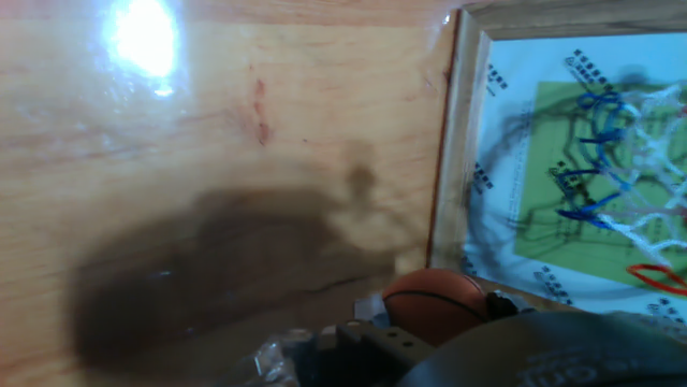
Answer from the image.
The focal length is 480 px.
* **point (297, 69) depth estimate:** 388 mm
* **point (212, 227) distance to camera:** 385 mm
* **spatial distance point (212, 227) to point (560, 138):** 279 mm
